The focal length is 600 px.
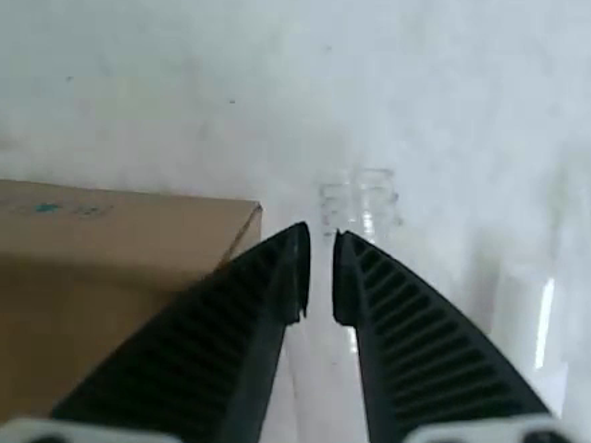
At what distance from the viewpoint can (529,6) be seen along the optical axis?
13.6 centimetres

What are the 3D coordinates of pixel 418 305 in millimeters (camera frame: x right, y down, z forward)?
(23, 16, 111)

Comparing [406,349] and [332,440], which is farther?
[332,440]

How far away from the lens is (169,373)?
0.313 ft

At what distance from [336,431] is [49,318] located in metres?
0.083

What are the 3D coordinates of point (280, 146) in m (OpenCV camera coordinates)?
(-0.004, -0.019, 0.151)

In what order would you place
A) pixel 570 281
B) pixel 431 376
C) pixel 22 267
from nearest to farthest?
pixel 431 376 < pixel 22 267 < pixel 570 281

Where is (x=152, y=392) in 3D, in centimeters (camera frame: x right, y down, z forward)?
(-2.1, 2.5, 9.2)

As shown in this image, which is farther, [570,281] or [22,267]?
[570,281]

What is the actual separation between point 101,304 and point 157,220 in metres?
0.038

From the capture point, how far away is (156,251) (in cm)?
12.7

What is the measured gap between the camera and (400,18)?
0.459 feet

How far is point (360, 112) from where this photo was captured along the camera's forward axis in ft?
0.480

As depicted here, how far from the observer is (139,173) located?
0.157 metres

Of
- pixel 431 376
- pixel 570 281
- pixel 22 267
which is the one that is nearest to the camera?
pixel 431 376

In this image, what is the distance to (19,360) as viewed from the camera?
174mm

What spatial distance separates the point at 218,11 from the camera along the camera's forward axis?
0.144 m

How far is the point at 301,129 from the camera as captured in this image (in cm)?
14.9

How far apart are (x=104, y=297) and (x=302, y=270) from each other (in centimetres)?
5.9

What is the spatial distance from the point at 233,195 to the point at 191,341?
0.059 m

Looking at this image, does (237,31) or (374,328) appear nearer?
(374,328)

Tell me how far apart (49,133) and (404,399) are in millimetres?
113

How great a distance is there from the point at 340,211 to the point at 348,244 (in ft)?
0.071
